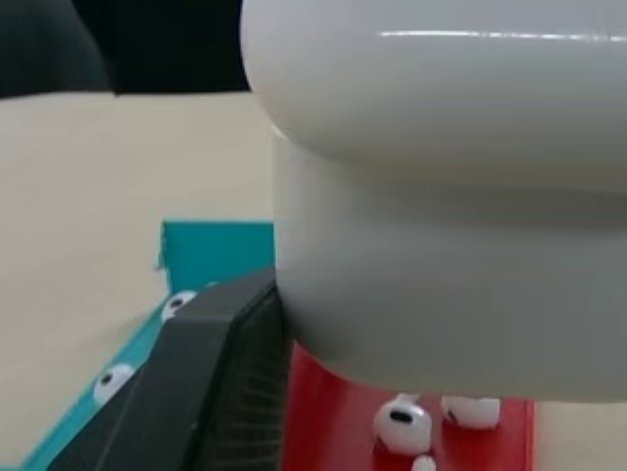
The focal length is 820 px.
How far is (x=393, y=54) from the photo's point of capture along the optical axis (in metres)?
0.071

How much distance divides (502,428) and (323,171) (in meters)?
0.175

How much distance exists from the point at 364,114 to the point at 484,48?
0.040 feet

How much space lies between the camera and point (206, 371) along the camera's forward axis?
0.075 metres

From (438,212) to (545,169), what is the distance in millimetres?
12

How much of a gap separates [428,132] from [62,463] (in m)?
0.041

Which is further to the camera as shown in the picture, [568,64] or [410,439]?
[410,439]

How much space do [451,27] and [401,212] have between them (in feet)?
0.064

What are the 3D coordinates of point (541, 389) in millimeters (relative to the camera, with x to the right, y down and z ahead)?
(25, 17, 87)

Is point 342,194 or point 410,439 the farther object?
point 410,439

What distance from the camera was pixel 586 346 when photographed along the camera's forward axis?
0.272 feet

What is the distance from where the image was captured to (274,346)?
0.295ft

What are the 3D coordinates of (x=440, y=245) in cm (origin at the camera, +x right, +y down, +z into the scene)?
(1.3, 0.1, 8.2)

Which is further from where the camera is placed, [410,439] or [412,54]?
[410,439]

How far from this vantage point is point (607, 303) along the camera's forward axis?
0.264 ft

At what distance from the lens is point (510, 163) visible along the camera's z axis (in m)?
0.073

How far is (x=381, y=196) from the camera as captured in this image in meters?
0.081

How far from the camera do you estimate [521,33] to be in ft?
0.227

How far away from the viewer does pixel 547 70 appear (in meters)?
0.069

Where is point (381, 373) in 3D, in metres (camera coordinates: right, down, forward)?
(0.007, 0.015, 0.090)
